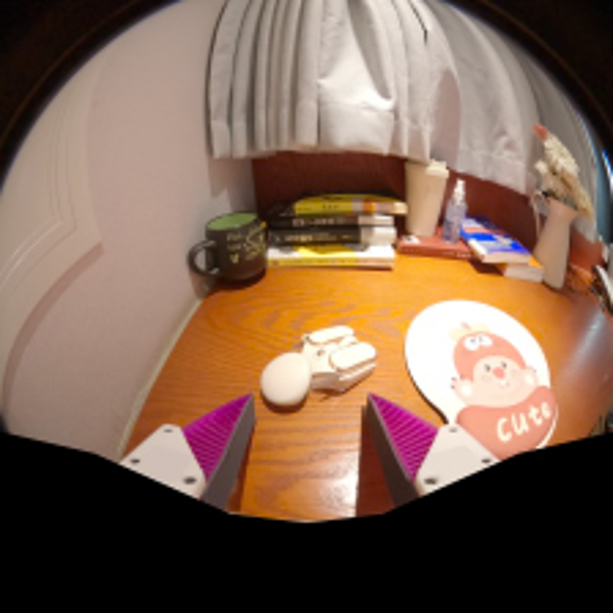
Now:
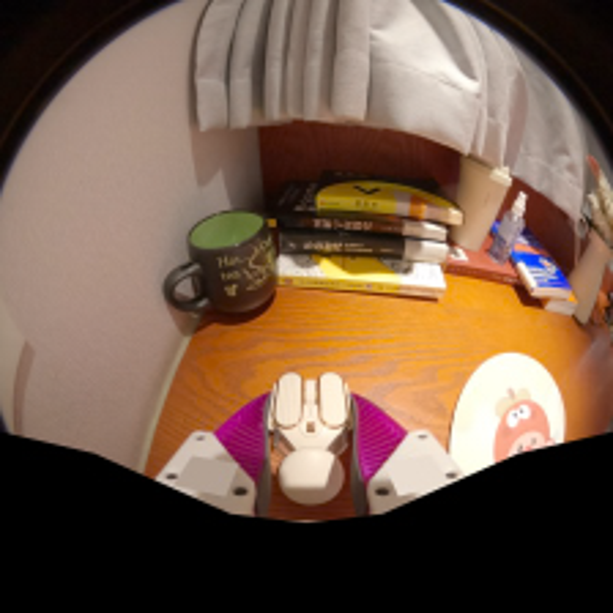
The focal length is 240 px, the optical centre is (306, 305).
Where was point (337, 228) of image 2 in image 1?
[310, 224]
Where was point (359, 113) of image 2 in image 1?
[311, 141]
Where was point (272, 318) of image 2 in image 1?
[263, 285]
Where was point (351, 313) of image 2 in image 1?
[321, 279]
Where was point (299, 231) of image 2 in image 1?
[283, 229]
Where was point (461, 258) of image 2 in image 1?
[413, 242]
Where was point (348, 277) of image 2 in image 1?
[318, 256]
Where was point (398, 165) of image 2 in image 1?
[360, 181]
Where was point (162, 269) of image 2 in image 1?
[187, 245]
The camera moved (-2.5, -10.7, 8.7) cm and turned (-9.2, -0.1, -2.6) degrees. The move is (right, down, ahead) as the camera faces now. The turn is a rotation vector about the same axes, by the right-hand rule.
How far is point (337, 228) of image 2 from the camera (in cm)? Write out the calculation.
Same point in image 1: (310, 224)
Lens distortion: small
Without the rotation = (310, 224) rotated by (9.2, 0.1, 2.6) degrees = (316, 179)
Parallax in y = 179 - 228 = -49 px
Pixels from centre = 179 - 305 = -126 px
Depth = (focal length × move down - pixels from centre × move ahead) / parallax = (240 × (-10.7) - (-126) × 8.7) / (-49) = (-2568 - (-1096.2)) / (-49) = -1471.8 / (-49) = 30.0 cm
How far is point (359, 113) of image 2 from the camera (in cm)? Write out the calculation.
Same point in image 1: (311, 141)
Lens distortion: too large to triangulate
Estimated depth ≈ 14.6 cm
